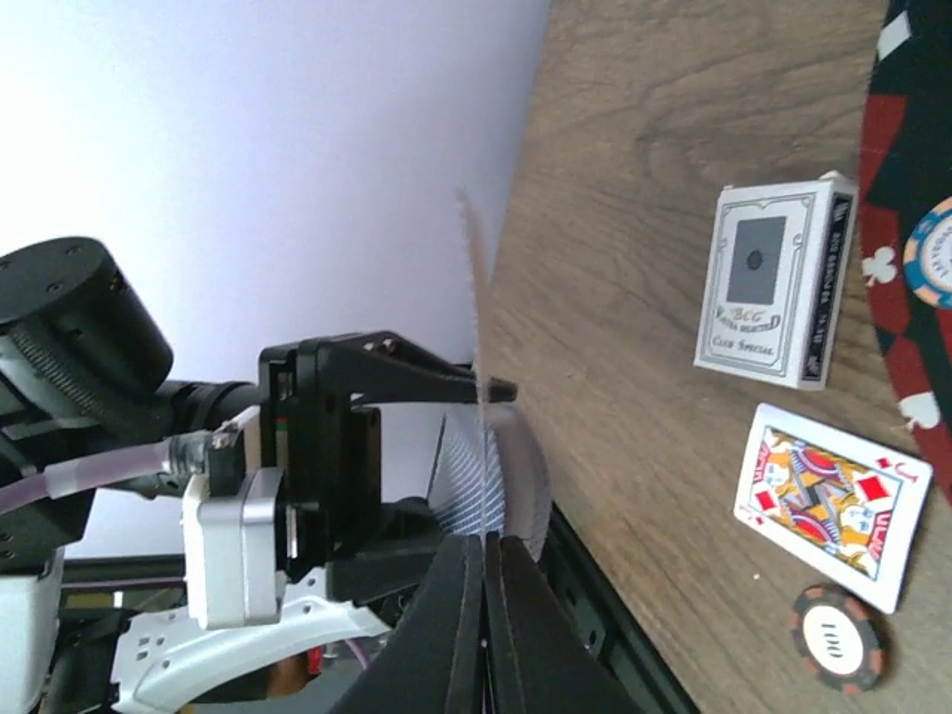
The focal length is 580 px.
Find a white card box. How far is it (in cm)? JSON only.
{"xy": [781, 238], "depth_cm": 25.8}
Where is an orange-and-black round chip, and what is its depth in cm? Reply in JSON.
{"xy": [838, 640], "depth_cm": 23.7}
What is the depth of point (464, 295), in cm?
69.4
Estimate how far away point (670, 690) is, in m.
0.335
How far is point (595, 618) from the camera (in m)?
0.395
